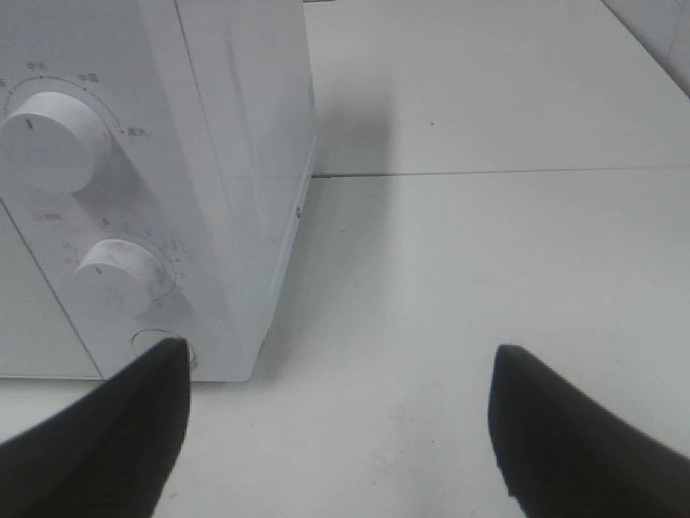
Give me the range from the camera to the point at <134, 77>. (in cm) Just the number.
20.7
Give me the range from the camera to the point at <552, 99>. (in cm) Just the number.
60.5
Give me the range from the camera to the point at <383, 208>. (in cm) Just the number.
47.2
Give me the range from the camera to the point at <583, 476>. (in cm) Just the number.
8.5
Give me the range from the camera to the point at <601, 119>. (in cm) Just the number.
56.2
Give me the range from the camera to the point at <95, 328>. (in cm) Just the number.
30.0
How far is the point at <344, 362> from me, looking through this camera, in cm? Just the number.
34.4
